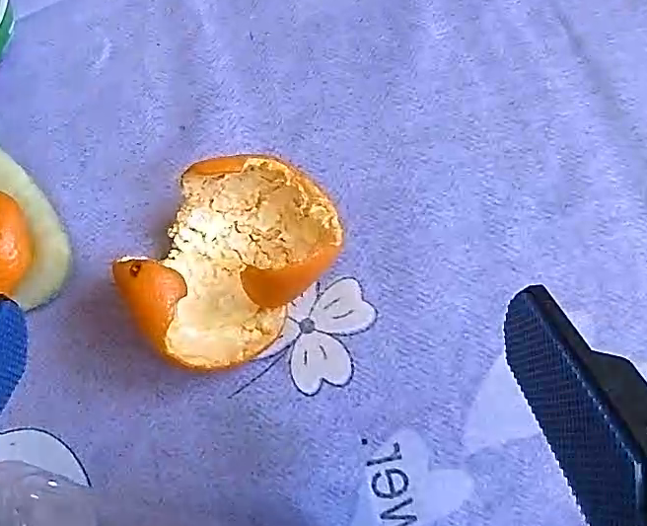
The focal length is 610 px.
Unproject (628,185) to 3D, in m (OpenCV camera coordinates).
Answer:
(0.096, -0.020, 0.173)

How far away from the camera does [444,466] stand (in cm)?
16.4

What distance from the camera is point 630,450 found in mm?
74

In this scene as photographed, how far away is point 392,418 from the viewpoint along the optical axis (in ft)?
0.556

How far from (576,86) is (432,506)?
0.137 metres

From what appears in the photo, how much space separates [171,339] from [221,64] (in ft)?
0.342

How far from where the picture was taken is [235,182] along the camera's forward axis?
0.535 feet

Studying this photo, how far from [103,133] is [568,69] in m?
0.164

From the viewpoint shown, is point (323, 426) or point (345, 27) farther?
point (345, 27)

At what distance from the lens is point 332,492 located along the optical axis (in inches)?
6.54

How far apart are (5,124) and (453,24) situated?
0.174m

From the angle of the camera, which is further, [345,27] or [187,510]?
[345,27]

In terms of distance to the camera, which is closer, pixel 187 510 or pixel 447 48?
pixel 187 510

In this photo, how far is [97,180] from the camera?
199mm

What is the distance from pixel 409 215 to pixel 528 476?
0.086 m

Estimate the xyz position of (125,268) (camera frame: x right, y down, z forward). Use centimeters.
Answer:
(-5.0, 0.3, 15.1)

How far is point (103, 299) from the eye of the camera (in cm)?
18.9

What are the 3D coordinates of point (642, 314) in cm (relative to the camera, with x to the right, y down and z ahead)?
(9.5, 2.0, 16.4)

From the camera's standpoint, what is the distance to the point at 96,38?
21.4cm

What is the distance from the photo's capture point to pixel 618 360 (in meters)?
0.092

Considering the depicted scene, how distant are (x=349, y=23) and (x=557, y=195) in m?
0.092
